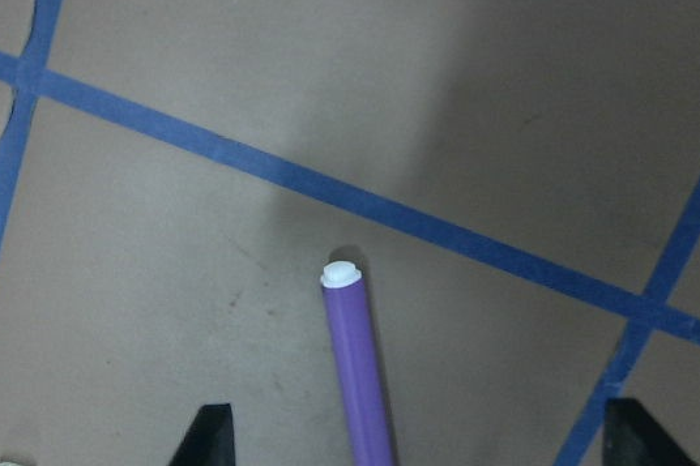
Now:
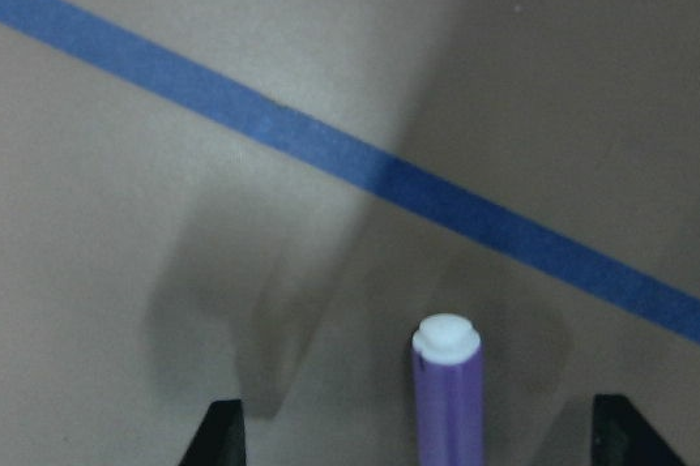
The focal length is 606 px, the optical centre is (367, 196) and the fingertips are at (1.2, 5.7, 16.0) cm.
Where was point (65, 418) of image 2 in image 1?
[108, 346]
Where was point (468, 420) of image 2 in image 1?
[359, 325]
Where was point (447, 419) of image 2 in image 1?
[346, 325]
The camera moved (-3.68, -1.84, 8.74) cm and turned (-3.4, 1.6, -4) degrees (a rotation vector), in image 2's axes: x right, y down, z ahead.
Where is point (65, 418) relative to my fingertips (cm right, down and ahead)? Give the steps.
In image 1: (108, 346)
Lens distortion: small
With the camera's turn undone = (108, 346) rotated by (3.4, -1.6, 4) degrees = (82, 291)
Parallax in y = 291 - 418 = -127 px
Pixels from centre = 291 - 196 = 95 px
Depth = (focal length · move down - pixels from centre · move ahead) / parallax = (606 · (-1.84) - 95 · 8.74) / (-127) = (-1115.04 - 830.3) / (-127) = -1945.34 / (-127) = 15.3 cm
Right of the camera = (x - centre x) · depth / focal length = (65 - 367) · 15.3 / 606 = -7.6 cm
Down from the camera = (y - centre y) · depth / focal length = (418 - 196) · 15.3 / 606 = 5.6 cm
From the fingertips = (right, down, depth) - fingertips = (-7.6, 5.6, 15.3) - (1.2, 5.7, 16.0) = (-8.8, -0.1, -0.7) cm
Between the fingers? no
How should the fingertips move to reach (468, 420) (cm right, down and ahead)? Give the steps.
In image 1: (359, 325)
Lens distortion: small
With the camera's turn undone = (359, 325) rotated by (3.4, -1.6, 4) degrees = (335, 287)
Parallax in x = 335 - 468 = -133 px
Pixels from centre = 335 - 367 = -32 px
Depth = (focal length · move right - pixels from centre · move ahead) / parallax = (606 · (-3.68) - (-32) · 8.74) / (-133) = (-2230.08 - (-279.68)) / (-133) = -1950.4 / (-133) = 14.7 cm
Right of the camera = (x - centre x) · depth / focal length = (468 - 367) · 14.7 / 606 = 2.4 cm
Down from the camera = (y - centre y) · depth / focal length = (420 - 196) · 14.7 / 606 = 5.4 cm
From the fingertips = (right, down, depth) - fingertips = (2.4, 5.4, 14.7) - (1.2, 5.7, 16.0) = (1.2, -0.3, -1.3) cm
Between the fingers? yes
